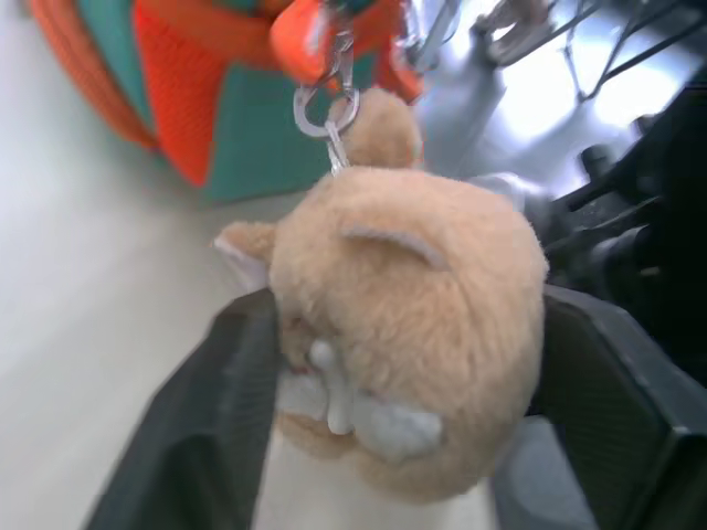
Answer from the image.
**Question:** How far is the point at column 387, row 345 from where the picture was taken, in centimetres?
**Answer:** ~7.5cm

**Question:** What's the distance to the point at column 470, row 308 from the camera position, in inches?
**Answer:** ~2.9in

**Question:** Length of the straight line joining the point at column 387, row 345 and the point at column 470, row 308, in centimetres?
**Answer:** ~1.5cm

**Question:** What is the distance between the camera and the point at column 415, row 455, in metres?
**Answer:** ~0.079m

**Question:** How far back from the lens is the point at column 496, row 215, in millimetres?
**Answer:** ~87mm

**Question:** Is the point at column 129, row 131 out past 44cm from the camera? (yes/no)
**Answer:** no

